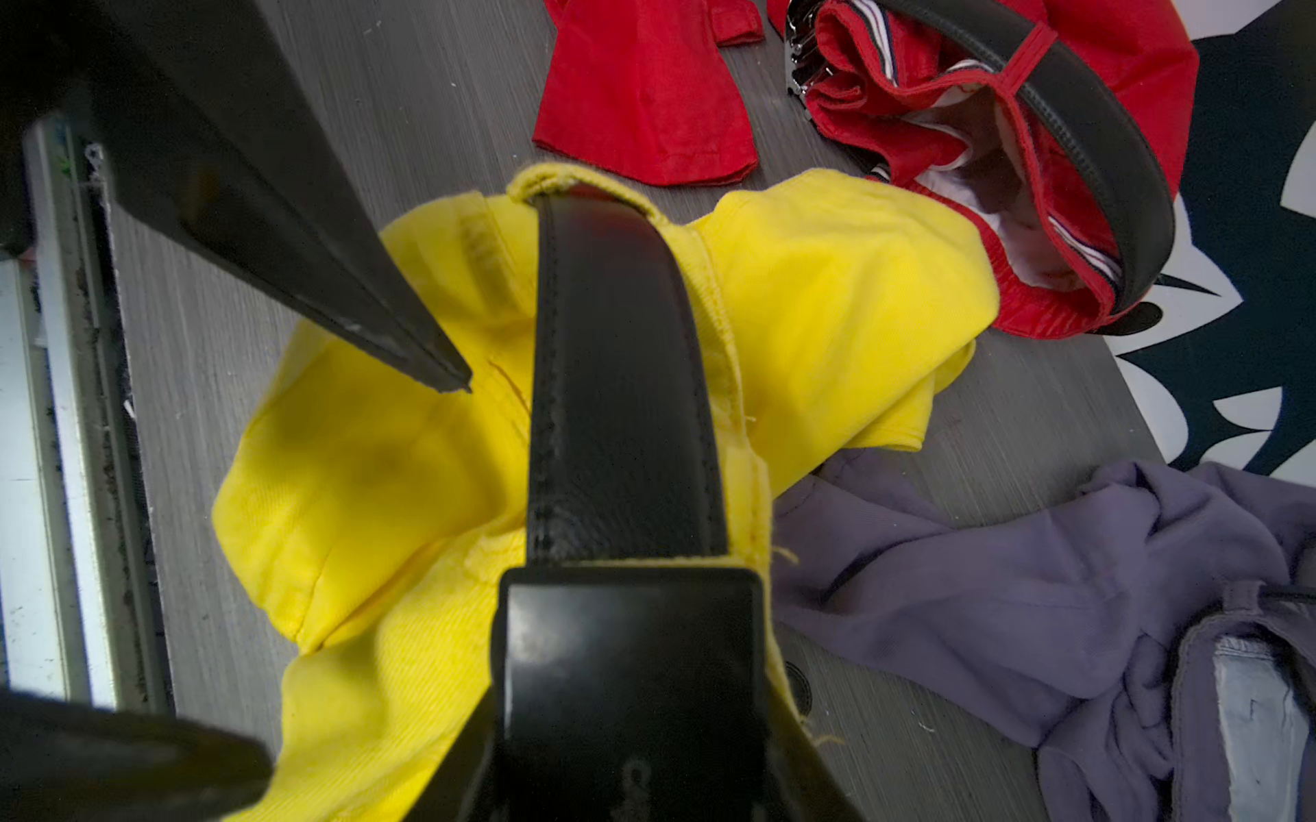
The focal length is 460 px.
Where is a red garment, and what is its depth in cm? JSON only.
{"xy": [641, 109], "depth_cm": 34.2}
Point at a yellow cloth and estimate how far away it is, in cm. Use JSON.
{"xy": [838, 275], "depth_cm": 21.0}
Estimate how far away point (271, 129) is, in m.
0.074
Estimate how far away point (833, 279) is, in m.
0.211
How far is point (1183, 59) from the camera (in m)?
0.285
